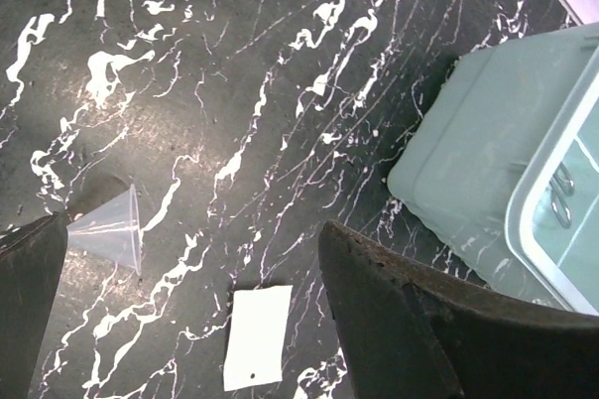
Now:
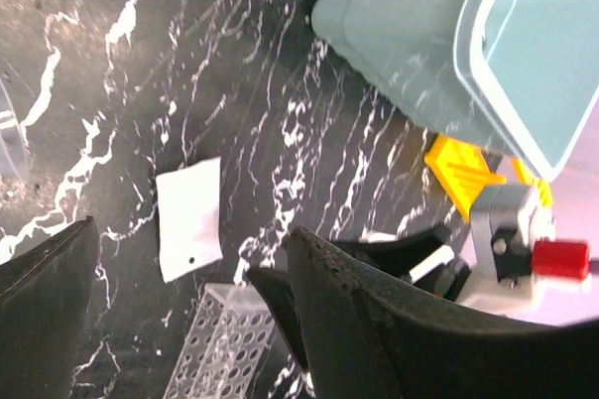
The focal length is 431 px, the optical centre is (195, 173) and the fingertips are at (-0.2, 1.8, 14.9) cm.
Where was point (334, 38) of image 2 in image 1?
[406, 200]
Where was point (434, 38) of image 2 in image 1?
[493, 217]
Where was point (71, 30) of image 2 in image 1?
[192, 167]
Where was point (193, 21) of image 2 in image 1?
[285, 171]
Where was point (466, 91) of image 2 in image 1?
[530, 269]
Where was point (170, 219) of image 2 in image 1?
[240, 331]
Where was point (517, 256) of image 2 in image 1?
out of view
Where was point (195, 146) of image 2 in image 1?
[272, 272]
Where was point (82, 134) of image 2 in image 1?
[183, 245]
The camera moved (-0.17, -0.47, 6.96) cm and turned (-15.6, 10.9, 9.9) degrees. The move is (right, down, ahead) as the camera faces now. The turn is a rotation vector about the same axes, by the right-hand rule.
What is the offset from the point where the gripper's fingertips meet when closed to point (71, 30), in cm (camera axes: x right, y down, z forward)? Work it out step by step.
Match in image 1: (192, 167)
Lens distortion: small
With the camera's turn undone = (192, 167) rotated by (15.6, -10.9, -9.9) degrees = (95, 53)
Parallax in x = 95 − 71 = 24 px
Pixels from centre = 95 − 195 = -100 px
Depth = (focal length × move right − pixels from centre × move ahead) ÷ parallax = (431 × (-0.17) − (-100) × 6.96) ÷ 24 = (-73.27 − (-696)) ÷ 24 = 622.73 ÷ 24 = 25.9 cm
Right of the camera = (x − centre x) × depth ÷ focal length = (71 − 195) × 25.9 ÷ 431 = -7.5 cm
Down from the camera = (y − centre y) × depth ÷ focal length = (30 − 173) × 25.9 ÷ 431 = -8.6 cm
From the fingertips = (right, down, depth) − fingertips = (-7.5, -8.6, 25.9) − (-0.2, 1.8, 14.9) = (-7.3, -10.4, 11.0) cm
Between the fingers? no
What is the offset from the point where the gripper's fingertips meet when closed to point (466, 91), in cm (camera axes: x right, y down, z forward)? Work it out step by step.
Match in image 1: (530, 269)
Lens distortion: small
With the camera's turn undone = (530, 269) rotated by (15.6, -10.9, -9.9) degrees = (413, 101)
Parallax in x = 413 − 466 = -53 px
Pixels from centre = 413 − 195 = 218 px
Depth = (focal length × move right − pixels from centre × move ahead) ÷ parallax = (431 × (-0.17) − 218 × 6.96) ÷ (-53) = (-73.27 − 1517.28) ÷ (-53) = -1590.55 ÷ (-53) = 30.0 cm
Right of the camera ≈ 19.1 cm
Down from the camera ≈ -5.8 cm
From the fingertips = (right, down, depth) − fingertips = (19.1, -5.8, 30.0) − (-0.2, 1.8, 14.9) = (19.3, -7.6, 15.1) cm
Between the fingers? no
